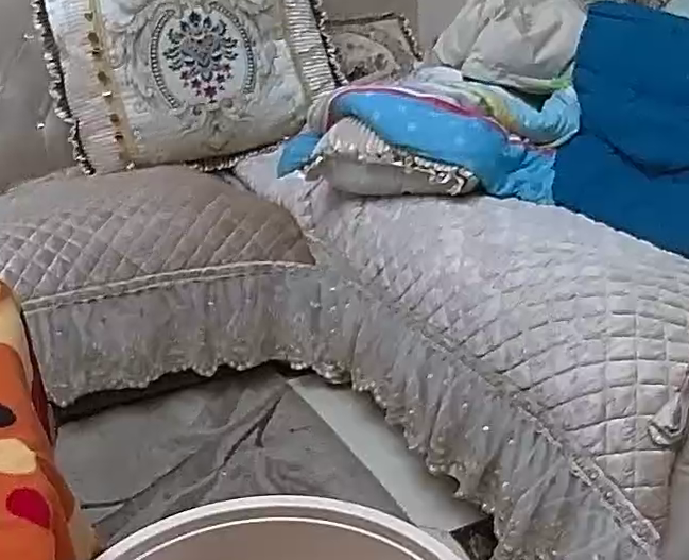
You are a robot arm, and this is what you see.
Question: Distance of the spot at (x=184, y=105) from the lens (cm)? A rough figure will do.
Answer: About 148 centimeters.

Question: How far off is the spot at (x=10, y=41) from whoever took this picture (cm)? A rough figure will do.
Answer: About 139 centimeters.

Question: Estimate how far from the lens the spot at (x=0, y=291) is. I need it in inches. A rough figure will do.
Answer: About 22 inches.

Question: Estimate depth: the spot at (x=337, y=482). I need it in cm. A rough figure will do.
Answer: About 103 centimeters.

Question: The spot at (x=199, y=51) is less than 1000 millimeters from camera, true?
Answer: No.

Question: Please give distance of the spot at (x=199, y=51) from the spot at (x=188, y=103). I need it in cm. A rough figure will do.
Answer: About 13 centimeters.

